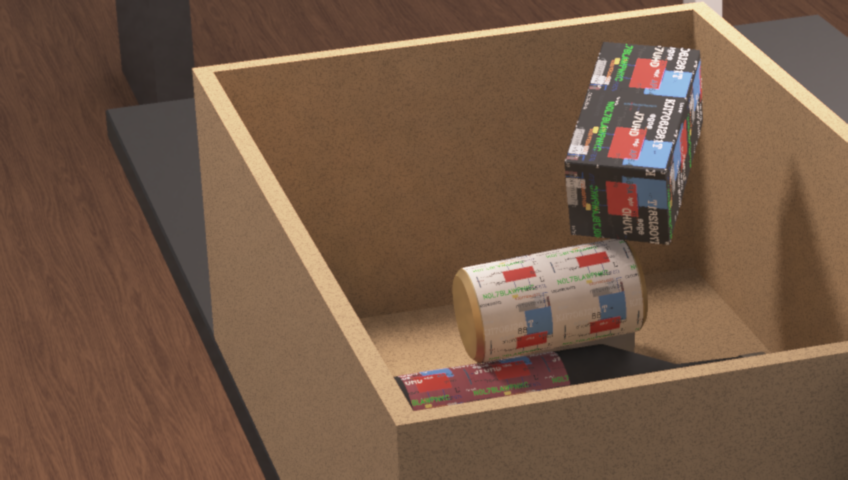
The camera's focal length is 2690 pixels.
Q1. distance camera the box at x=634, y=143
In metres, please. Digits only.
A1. 1.81

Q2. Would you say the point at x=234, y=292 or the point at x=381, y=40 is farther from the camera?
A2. point at x=381, y=40

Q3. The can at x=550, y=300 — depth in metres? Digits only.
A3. 1.81

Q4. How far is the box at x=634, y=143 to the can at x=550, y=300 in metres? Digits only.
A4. 0.12

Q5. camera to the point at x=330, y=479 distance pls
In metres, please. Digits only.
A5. 1.67

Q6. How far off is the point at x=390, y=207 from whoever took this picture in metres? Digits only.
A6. 2.05

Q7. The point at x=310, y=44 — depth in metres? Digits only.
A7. 5.49

